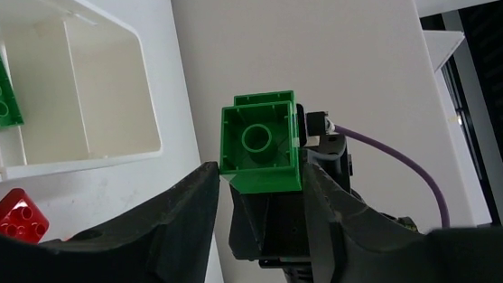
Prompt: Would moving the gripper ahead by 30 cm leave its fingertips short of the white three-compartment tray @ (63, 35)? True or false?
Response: false

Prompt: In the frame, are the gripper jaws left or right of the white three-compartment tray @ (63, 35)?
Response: right

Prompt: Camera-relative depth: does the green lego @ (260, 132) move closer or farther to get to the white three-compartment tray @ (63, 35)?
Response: farther

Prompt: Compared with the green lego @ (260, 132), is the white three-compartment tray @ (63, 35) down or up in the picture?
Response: up

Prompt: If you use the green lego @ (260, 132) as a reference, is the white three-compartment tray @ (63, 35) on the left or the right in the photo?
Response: left

